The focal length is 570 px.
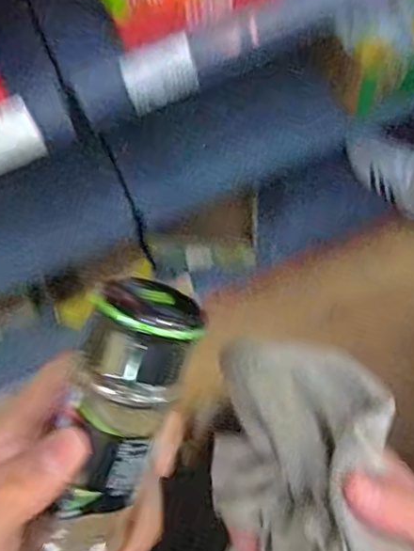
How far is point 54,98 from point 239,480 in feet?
1.409

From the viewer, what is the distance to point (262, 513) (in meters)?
0.239

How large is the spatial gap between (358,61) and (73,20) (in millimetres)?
431

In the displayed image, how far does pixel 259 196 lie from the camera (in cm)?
107.8

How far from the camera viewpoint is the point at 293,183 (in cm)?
109.1

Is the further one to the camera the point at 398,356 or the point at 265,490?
the point at 398,356

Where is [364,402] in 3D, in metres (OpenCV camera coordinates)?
(0.067, 0.054, 0.236)

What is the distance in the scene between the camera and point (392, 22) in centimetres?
80.4

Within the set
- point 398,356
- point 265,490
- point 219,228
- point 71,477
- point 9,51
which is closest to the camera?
point 71,477

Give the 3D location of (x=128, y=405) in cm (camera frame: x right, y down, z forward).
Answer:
(-2.7, 4.6, 20.4)

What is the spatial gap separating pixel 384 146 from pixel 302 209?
0.678 feet

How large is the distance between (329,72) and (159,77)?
33.1 centimetres

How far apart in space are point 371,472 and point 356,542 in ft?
0.084

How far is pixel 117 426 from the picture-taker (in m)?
0.203

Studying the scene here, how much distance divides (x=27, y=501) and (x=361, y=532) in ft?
0.394

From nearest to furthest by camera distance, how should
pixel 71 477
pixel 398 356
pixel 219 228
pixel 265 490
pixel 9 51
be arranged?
pixel 71 477 → pixel 265 490 → pixel 9 51 → pixel 219 228 → pixel 398 356

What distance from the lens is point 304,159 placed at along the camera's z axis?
103.2 cm

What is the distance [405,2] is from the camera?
785mm

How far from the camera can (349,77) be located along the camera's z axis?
0.808 m

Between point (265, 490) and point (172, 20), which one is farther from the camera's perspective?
point (172, 20)

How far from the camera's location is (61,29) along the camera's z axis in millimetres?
528

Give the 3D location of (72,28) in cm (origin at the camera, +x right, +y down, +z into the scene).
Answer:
(-11.9, -22.2, 53.0)

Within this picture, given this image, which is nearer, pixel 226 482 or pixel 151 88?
pixel 226 482
